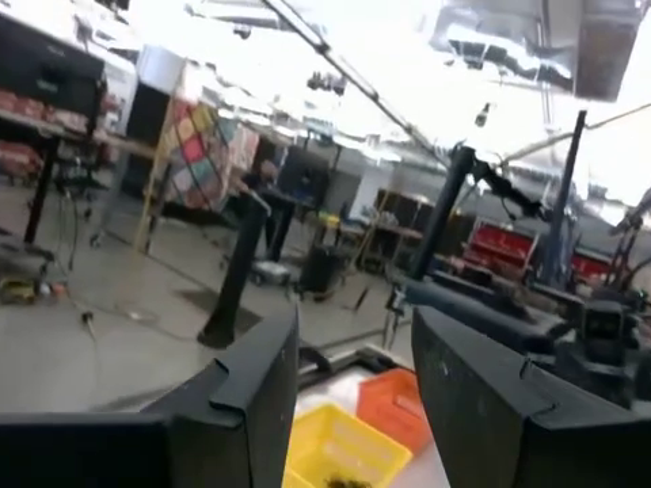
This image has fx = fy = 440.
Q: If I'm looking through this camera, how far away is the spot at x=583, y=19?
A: 299.4 cm
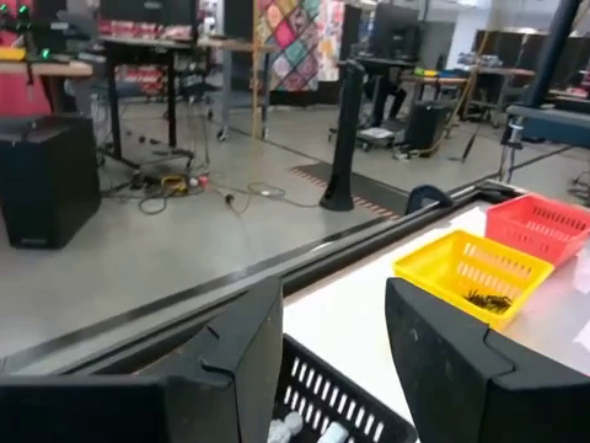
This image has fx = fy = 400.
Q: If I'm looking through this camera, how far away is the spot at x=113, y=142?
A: 326.8 cm
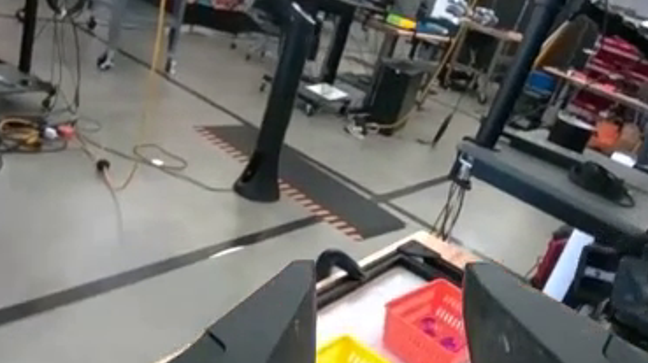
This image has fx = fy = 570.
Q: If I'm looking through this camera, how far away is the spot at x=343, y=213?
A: 321.3 cm
